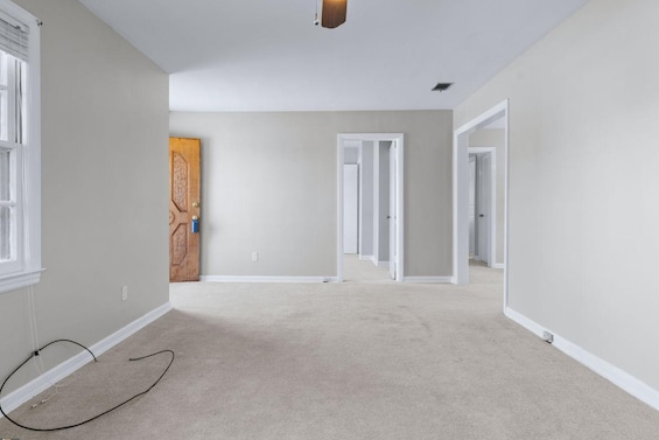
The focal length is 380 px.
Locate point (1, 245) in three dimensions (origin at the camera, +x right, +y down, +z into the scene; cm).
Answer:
(-178, 14, 201)

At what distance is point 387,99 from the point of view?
16.0ft

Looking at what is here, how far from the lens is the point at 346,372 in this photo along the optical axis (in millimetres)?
2456

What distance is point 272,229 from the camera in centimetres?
545

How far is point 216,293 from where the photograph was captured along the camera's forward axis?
467cm

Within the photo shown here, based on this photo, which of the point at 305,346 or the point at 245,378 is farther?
the point at 305,346

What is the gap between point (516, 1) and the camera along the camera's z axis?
2.56 meters

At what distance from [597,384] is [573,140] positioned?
63.7 inches

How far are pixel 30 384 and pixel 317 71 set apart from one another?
3377mm

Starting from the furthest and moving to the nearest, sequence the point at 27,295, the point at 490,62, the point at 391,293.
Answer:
the point at 391,293 → the point at 490,62 → the point at 27,295

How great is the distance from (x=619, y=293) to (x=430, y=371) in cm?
123

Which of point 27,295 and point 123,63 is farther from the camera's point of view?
point 123,63

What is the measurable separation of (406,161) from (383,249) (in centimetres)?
237

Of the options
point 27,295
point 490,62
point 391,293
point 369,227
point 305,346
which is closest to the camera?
point 27,295

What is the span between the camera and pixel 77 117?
98.0 inches

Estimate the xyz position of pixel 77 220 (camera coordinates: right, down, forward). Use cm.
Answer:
(-170, 0, 251)

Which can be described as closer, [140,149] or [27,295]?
[27,295]

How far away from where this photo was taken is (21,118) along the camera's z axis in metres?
2.06

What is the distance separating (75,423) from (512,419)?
2.17 m

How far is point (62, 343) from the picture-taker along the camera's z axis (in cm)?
237

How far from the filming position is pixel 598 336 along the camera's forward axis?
253 centimetres

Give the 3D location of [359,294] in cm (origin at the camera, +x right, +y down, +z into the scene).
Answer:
(37, 91, 468)

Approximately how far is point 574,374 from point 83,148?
3.58 metres
